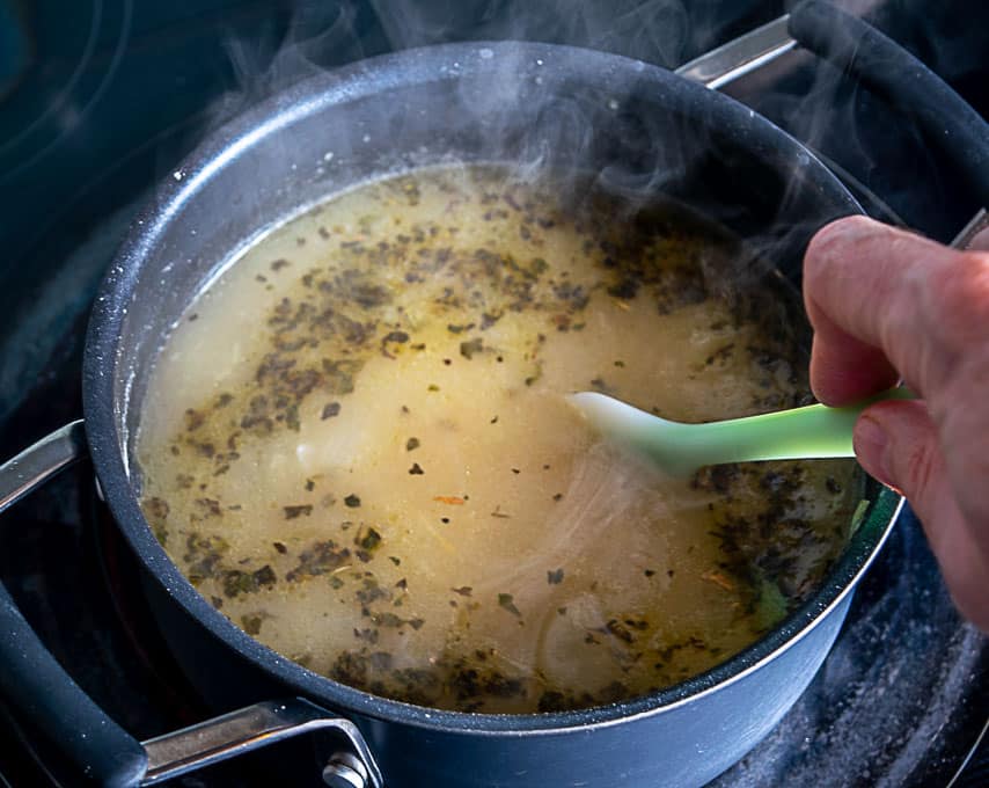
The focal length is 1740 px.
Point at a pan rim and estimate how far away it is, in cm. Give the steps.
Location: (217, 621)
Edge pixels: (165, 187), (749, 673)
Span in the image = √((749 − 165)² + (673 − 187)²) = 760 px
True span ≈ 19.7 cm
Depth = focal length × true span / span in the image = 1740 × 19.7 / 760 = 45.1 cm
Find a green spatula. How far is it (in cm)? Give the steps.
Location: (730, 432)
Edge pixels: (602, 432), (915, 395)
Span in the image = √((915 − 602)² + (432 − 395)²) = 315 px
True span ≈ 8.8 cm
Depth = focal length × true span / span in the image = 1740 × 8.8 / 315 = 48.6 cm
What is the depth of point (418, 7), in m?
0.705
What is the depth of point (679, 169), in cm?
58.8
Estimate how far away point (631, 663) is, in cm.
48.1
